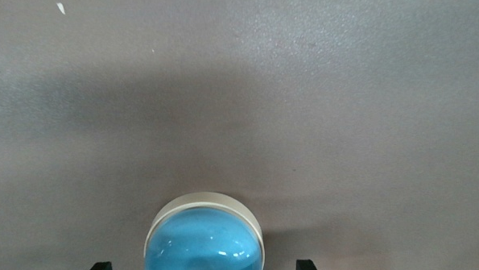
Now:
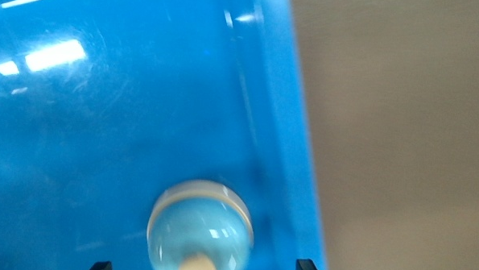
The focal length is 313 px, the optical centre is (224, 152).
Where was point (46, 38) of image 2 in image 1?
out of view
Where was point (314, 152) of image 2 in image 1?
out of view
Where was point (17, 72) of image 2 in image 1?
out of view
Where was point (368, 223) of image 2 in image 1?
out of view
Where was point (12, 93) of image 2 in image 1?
out of view
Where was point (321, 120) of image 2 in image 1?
out of view
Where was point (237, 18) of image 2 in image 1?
out of view
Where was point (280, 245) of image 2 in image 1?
out of view
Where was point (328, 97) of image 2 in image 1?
out of view
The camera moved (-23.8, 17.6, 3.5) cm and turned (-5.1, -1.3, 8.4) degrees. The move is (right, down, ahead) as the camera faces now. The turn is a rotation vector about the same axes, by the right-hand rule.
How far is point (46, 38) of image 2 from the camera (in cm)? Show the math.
Same point in image 1: out of view, so can't triangulate
Depth: about 16.2 cm
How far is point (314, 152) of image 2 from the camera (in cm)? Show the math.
Same point in image 1: out of view, so can't triangulate
Depth: about 18.8 cm
